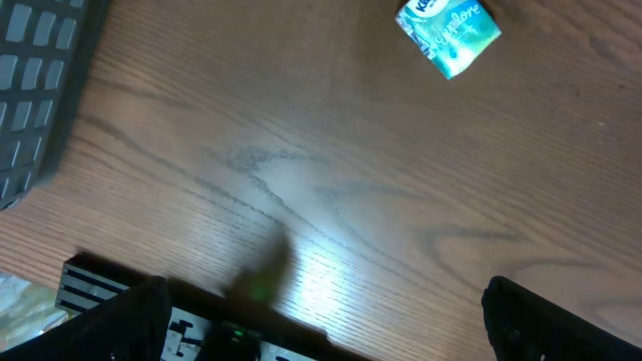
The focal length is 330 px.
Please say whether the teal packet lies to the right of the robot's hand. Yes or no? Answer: yes
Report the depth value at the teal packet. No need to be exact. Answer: 27 cm
